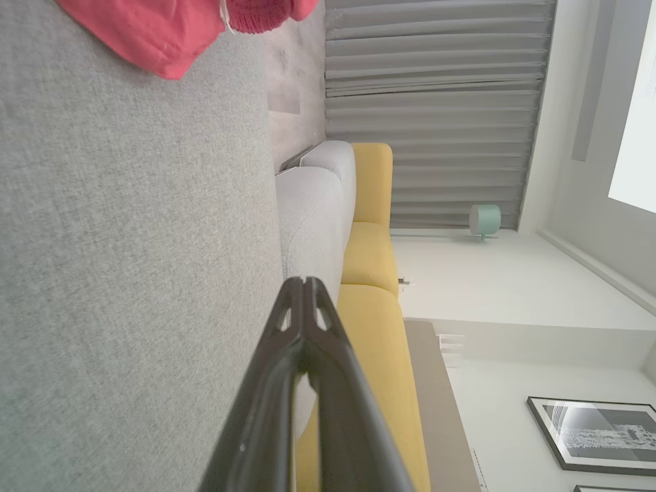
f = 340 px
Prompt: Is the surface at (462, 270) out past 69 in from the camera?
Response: yes

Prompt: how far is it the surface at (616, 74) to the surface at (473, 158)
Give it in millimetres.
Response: 1207 mm

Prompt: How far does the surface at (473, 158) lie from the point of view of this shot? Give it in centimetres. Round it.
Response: The surface at (473, 158) sits about 351 cm away.

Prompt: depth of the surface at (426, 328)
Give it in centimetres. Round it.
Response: I'd estimate 198 cm.

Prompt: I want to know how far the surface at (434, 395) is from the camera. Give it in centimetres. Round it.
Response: Estimated at 148 cm.

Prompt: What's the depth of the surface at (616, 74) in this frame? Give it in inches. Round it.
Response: Its depth is about 108 in.

